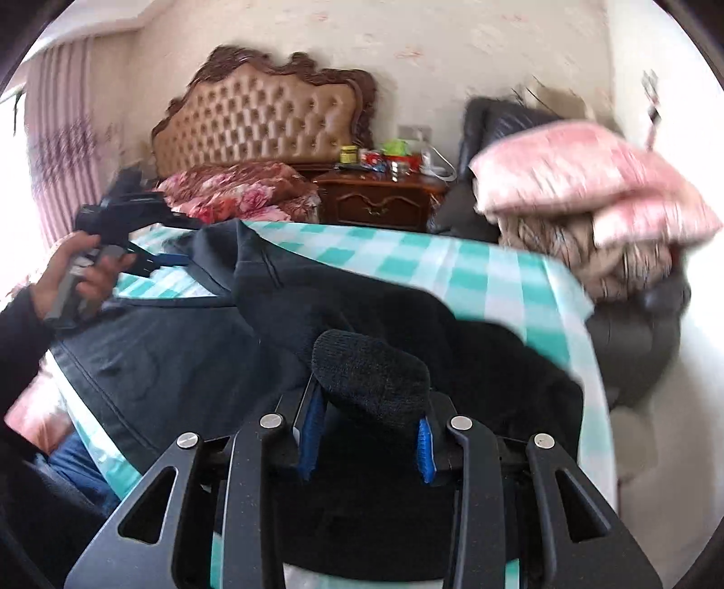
direct distance point x=211, y=158–the nightstand located at x=381, y=200 = 1464 mm
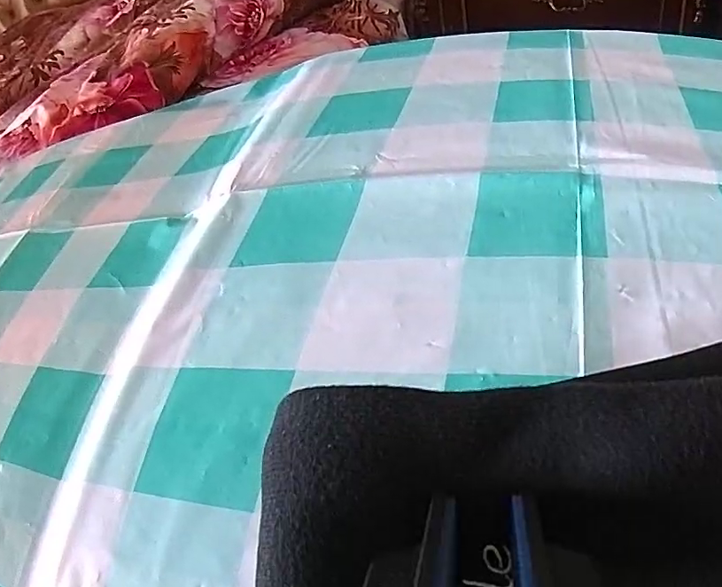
direct distance point x=488, y=581–point x=79, y=143 = 511 mm
